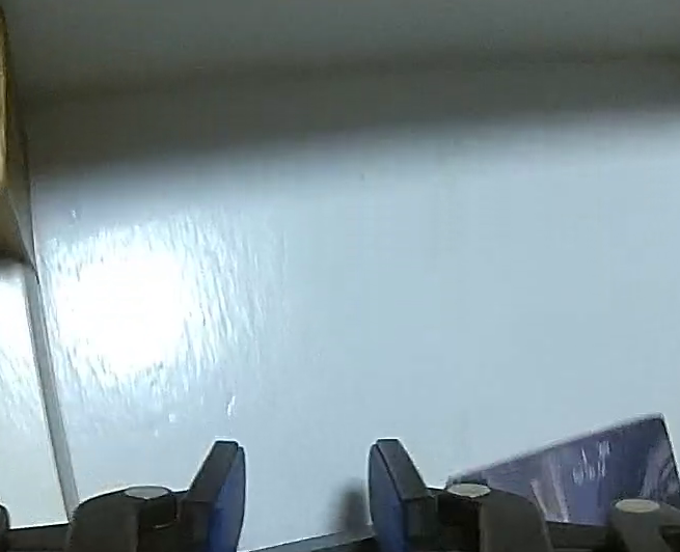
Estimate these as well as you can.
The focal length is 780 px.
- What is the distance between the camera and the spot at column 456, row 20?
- Depth: 0.206 m.
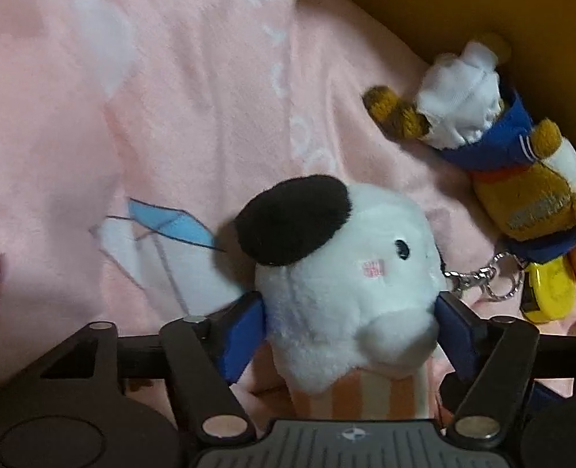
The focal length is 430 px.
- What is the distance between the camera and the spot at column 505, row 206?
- Depth: 0.193 m.
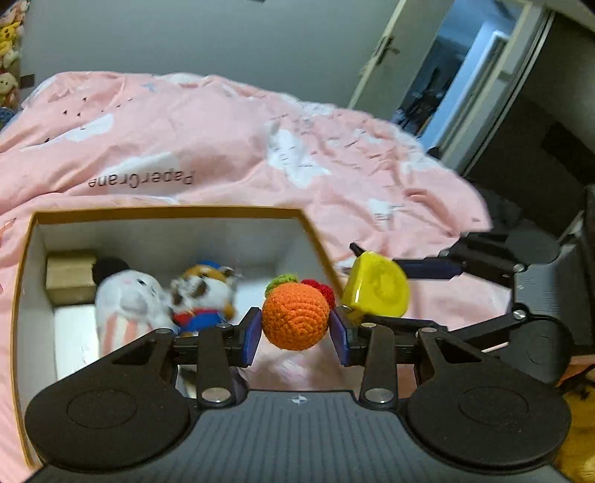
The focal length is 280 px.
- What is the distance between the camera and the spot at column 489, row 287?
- Depth: 0.357 m.
